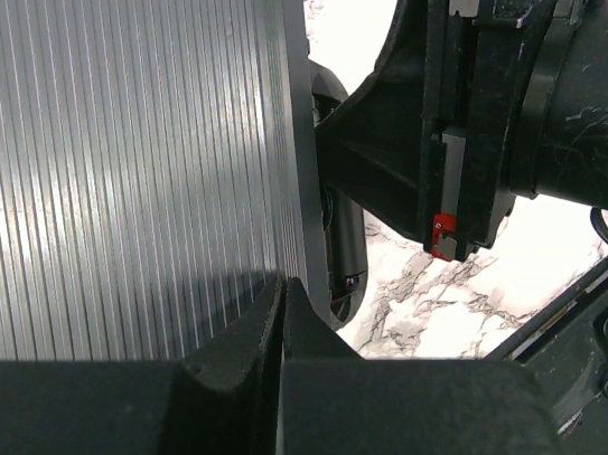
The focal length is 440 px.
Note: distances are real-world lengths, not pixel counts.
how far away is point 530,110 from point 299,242 Roughly 8 centimeters.
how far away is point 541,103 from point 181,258 Roughly 11 centimeters.
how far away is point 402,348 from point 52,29 Roughly 25 centimeters.
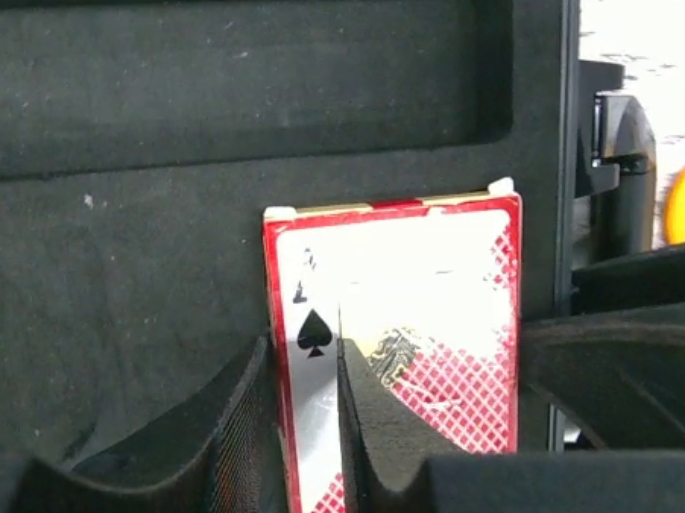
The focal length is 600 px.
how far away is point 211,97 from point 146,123 Roughly 2 centimeters.
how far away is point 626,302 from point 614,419 Roughly 4 centimeters.
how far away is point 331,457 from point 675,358 Roughly 9 centimeters.
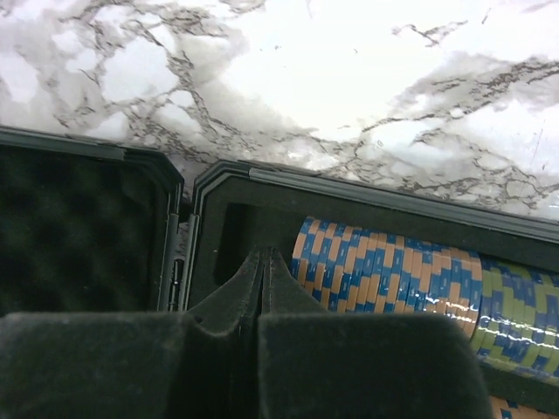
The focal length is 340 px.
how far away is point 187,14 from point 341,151 Roughly 13 centimeters.
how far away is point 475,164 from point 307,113 Roughly 9 centimeters.
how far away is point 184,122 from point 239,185 Roughly 9 centimeters.
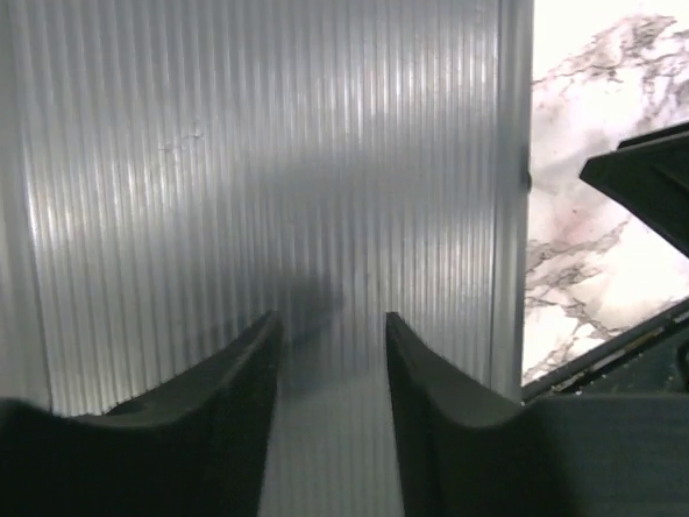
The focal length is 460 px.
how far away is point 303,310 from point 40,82 Roughly 11 centimeters.
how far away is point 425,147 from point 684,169 Roughly 13 centimeters.
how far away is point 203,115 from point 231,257 Roughly 5 centimeters.
